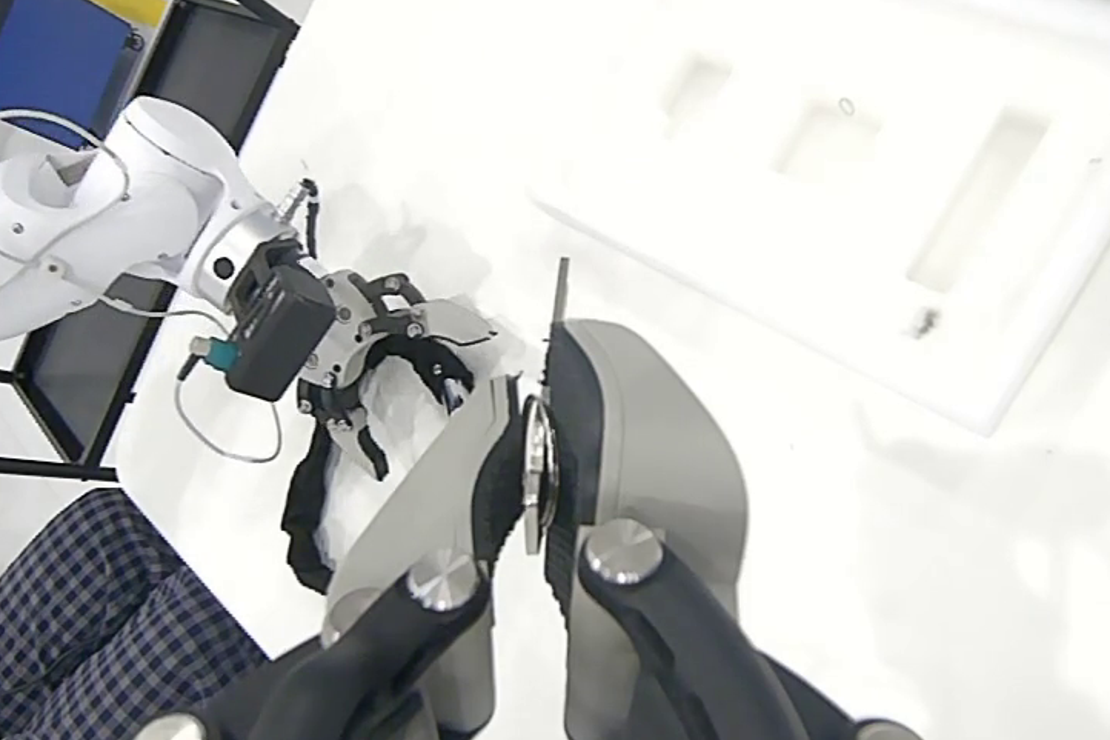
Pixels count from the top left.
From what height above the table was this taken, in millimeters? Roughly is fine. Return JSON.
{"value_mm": 419}

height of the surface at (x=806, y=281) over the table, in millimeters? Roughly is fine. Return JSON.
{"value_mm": 29}

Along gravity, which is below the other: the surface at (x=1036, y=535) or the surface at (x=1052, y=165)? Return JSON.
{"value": "surface at (x=1036, y=535)"}

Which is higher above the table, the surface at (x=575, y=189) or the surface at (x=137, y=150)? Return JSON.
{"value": "surface at (x=137, y=150)"}

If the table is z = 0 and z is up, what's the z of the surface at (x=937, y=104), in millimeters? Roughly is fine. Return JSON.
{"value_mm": 26}

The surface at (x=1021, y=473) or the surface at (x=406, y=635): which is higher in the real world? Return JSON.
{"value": "surface at (x=406, y=635)"}

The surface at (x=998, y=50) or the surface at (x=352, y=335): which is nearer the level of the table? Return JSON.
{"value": "surface at (x=998, y=50)"}

